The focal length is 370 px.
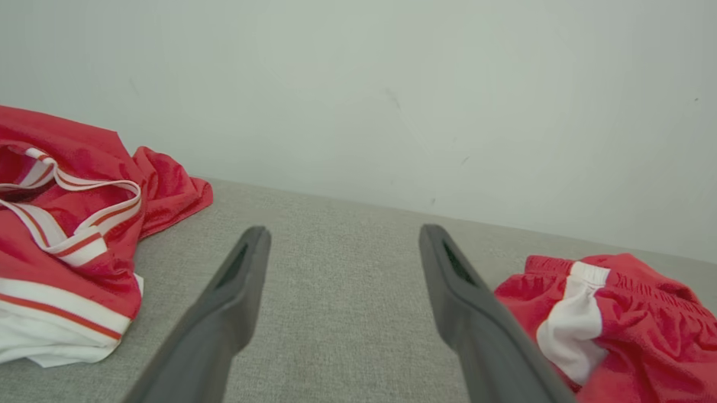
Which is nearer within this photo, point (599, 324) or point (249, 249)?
point (249, 249)

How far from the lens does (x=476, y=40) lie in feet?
2.018

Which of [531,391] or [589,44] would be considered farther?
[589,44]

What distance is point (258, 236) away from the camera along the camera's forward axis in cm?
9.8

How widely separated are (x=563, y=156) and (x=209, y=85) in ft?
2.123

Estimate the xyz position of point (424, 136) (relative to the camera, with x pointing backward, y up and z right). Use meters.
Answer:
(-0.675, 0.115, 0.116)

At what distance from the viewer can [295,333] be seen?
9.11 inches

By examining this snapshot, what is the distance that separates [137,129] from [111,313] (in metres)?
0.531

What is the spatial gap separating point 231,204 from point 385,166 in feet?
1.266

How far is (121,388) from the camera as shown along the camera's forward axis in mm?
177

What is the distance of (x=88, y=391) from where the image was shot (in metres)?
0.173

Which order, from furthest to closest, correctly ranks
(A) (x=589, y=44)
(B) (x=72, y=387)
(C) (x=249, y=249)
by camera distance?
(A) (x=589, y=44) → (B) (x=72, y=387) → (C) (x=249, y=249)

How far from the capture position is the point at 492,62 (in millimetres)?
633

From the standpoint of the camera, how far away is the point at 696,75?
678 mm

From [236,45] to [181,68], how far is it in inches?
3.83

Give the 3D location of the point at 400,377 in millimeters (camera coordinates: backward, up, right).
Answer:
(-221, -104, 25)

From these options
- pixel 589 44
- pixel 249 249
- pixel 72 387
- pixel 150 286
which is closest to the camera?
pixel 249 249

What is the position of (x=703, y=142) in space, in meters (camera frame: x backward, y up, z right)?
(-0.736, 0.114, 0.664)

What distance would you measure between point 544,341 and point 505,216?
58.4cm

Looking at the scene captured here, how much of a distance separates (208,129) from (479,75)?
1.532ft

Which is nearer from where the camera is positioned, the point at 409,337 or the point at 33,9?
the point at 409,337

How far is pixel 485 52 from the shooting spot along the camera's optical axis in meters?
0.625

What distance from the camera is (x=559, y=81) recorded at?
65.8 cm
